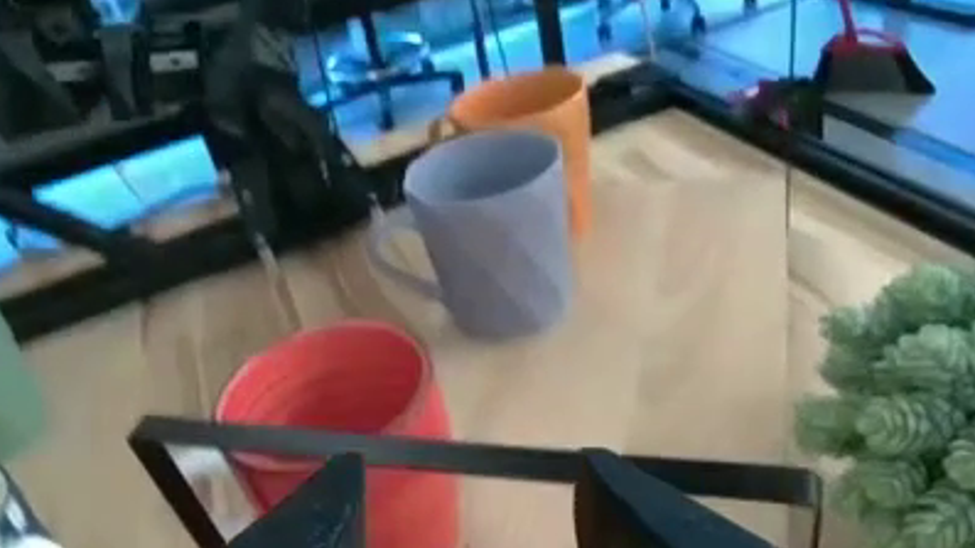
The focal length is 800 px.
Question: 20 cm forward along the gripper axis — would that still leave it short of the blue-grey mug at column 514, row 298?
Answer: yes

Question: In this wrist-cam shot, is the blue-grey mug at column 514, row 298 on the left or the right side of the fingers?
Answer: Confirmed: right.

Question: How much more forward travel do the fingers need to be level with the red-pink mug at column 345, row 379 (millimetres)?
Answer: 209 mm from the fingertips.

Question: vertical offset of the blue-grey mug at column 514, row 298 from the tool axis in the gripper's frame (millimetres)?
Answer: It's 76 mm down in the gripper's frame.

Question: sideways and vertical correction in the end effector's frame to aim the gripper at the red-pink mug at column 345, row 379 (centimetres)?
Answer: Move the gripper 3.4 cm to the left and 7.3 cm down.

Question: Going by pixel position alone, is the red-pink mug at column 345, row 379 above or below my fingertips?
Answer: The red-pink mug at column 345, row 379 appears above the fingertips in the picture.

